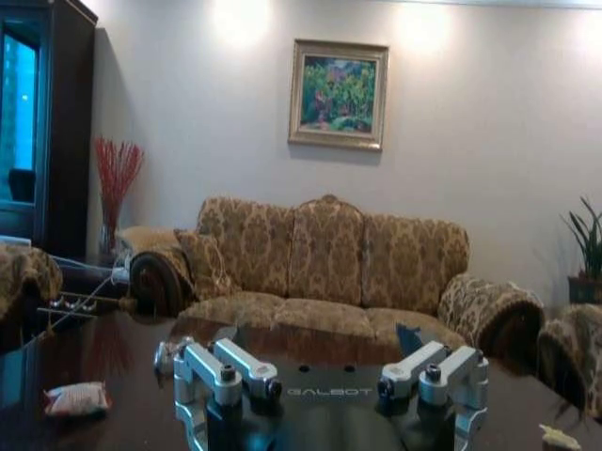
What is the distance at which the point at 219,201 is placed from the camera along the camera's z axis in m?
2.35

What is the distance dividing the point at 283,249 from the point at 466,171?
155.4 cm

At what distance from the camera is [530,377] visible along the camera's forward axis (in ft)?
3.47

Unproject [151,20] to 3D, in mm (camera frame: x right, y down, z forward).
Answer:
(-1352, -1387, 2699)

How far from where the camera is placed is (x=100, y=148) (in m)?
2.47

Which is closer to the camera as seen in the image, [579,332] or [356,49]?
[579,332]

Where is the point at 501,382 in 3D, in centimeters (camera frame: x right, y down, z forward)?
(65.1, 38.2, 99.6)

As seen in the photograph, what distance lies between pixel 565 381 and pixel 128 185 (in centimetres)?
306.6

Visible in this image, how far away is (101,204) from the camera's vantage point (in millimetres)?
2488

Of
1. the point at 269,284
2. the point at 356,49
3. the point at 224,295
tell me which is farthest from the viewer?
the point at 356,49

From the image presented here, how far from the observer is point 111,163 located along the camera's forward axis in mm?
2521

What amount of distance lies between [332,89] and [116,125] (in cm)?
193.4

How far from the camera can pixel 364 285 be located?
2.19 m

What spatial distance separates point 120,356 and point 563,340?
1.74 metres

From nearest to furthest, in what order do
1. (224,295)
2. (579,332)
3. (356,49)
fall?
1. (579,332)
2. (224,295)
3. (356,49)

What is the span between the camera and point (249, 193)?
2617 millimetres

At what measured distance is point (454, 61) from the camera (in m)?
2.47

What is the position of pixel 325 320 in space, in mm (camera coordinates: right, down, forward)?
(119, 378, 1666)

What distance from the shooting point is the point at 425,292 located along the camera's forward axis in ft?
7.01

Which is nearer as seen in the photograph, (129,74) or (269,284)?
(269,284)

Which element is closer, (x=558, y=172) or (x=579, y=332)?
(x=579, y=332)

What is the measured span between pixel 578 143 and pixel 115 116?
3869mm

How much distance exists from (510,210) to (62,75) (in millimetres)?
3653
